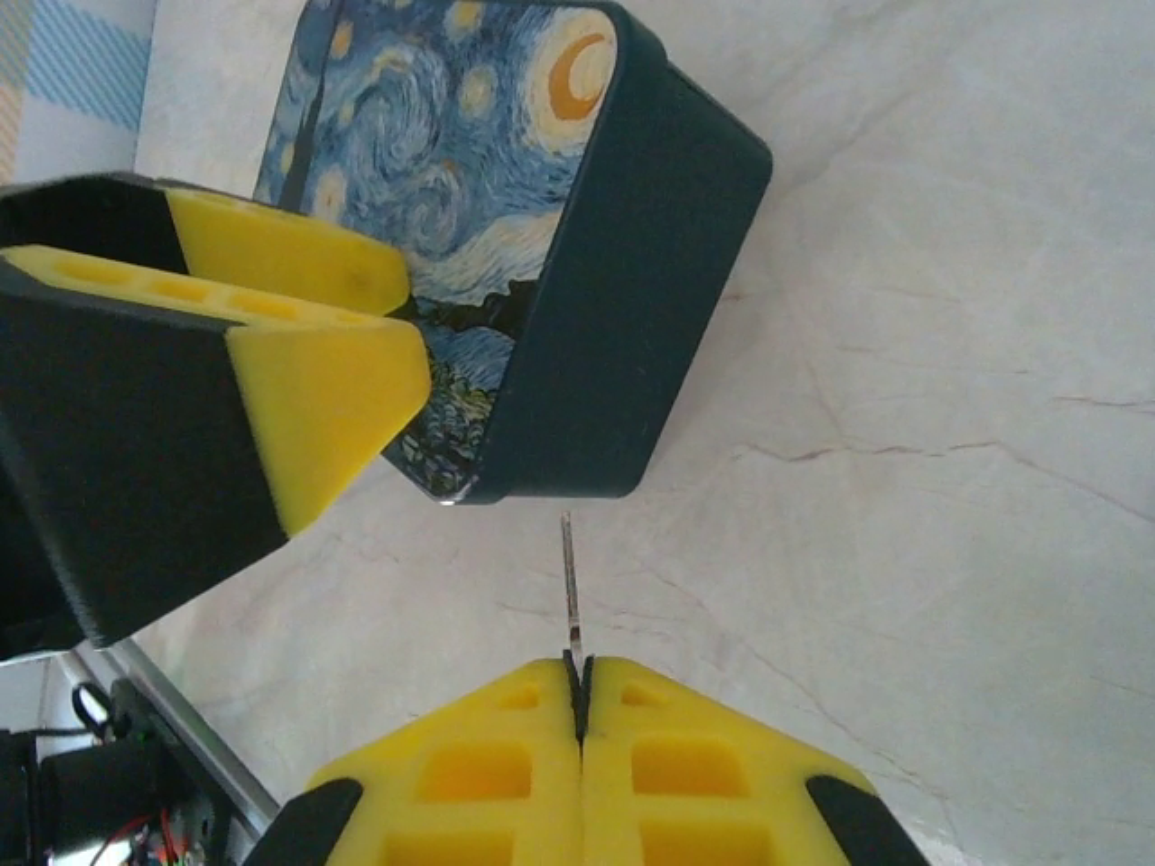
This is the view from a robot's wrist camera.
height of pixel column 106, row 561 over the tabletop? Its height is 159 mm.
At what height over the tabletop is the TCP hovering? The tips are 120 mm up.
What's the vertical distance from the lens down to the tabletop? It's 192 mm up.
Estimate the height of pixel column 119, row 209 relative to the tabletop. Its height is 141 mm.
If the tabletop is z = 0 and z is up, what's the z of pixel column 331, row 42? It's 76 mm up.
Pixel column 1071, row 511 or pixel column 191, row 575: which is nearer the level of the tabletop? It's pixel column 1071, row 511.
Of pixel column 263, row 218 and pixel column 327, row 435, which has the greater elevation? Pixel column 327, row 435 is higher.
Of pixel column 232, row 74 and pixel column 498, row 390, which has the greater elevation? It's pixel column 498, row 390.
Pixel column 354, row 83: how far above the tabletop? It's 75 mm up.
